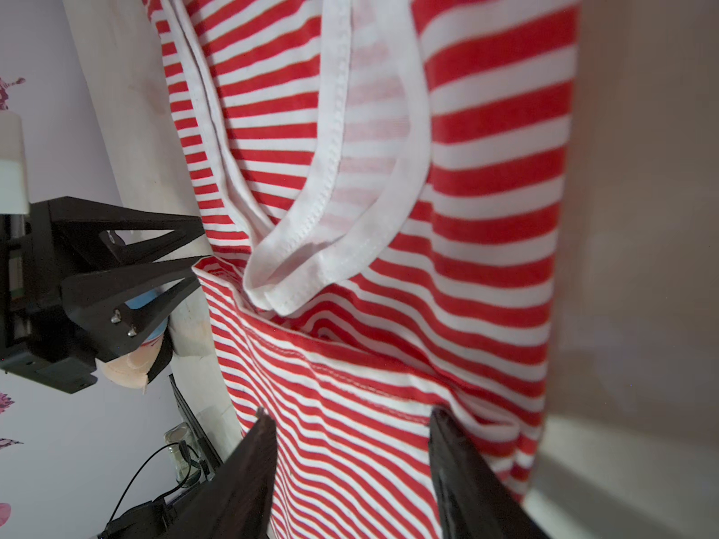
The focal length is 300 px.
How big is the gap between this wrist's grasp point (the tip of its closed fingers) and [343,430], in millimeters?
39

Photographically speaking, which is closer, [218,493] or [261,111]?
[218,493]

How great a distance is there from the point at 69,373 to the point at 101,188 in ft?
1.762

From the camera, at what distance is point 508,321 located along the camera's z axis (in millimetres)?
72

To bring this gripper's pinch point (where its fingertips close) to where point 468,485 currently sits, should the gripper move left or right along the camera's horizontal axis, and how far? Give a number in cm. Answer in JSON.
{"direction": "right", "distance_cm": 2.7}

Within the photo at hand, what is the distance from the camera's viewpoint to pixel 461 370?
0.086 m

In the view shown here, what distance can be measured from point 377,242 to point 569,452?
0.232 feet

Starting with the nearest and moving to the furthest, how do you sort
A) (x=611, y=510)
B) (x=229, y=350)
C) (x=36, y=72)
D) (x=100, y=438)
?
(x=611, y=510), (x=229, y=350), (x=36, y=72), (x=100, y=438)

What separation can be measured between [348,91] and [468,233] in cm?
5.3

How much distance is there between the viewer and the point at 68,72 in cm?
49.9

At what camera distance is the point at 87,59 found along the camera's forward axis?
1.437ft

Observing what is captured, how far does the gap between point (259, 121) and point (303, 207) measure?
0.044 m

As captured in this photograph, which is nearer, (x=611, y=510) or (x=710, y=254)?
(x=710, y=254)

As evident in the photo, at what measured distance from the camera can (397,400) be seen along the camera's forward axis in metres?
0.101

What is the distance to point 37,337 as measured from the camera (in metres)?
0.154

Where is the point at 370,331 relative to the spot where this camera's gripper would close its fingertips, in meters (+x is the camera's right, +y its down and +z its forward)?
(0.005, -0.027, 0.018)

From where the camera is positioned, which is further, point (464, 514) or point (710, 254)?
point (464, 514)

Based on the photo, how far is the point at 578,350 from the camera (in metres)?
0.067

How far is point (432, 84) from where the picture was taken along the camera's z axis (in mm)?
68

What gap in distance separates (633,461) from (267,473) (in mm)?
87

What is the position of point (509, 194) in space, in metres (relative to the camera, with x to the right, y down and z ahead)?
(0.032, -0.015, 0.064)

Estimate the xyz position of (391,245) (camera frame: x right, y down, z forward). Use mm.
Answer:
(10, -7, 96)

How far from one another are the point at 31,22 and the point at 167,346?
1.741 feet

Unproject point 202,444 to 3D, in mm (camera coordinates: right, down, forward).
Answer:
(-262, 272, 506)

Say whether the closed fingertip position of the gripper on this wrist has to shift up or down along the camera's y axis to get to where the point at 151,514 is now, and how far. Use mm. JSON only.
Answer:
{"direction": "down", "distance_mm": 250}

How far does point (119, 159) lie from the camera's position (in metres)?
0.453

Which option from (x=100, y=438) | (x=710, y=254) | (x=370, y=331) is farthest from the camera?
(x=100, y=438)
